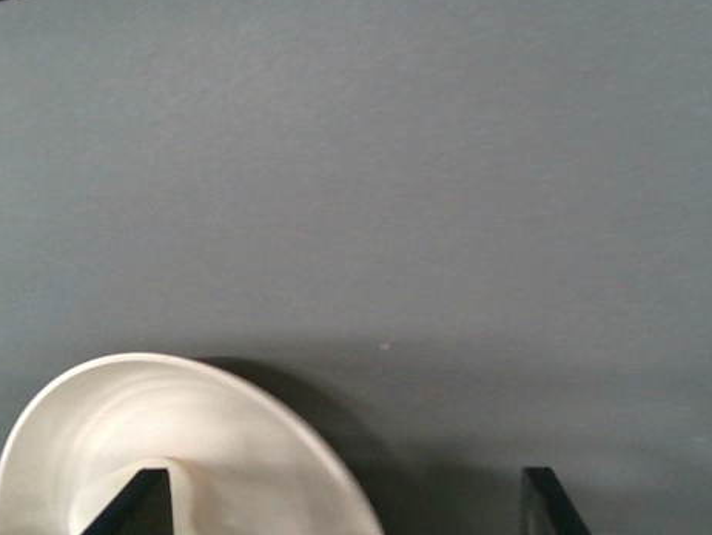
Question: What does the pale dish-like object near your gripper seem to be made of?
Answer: It seems to be made of a hard, smooth material such as plastic or ceramic.

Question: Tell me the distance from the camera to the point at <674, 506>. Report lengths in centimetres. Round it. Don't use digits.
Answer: Twenty centimetres.

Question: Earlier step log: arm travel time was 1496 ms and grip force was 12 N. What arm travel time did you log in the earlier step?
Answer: 1496 ms

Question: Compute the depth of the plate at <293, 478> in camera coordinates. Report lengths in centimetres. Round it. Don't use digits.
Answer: Twenty-four centimetres.

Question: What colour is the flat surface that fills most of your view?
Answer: The surface is grey.

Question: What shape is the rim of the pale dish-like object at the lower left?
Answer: Its rim is round.

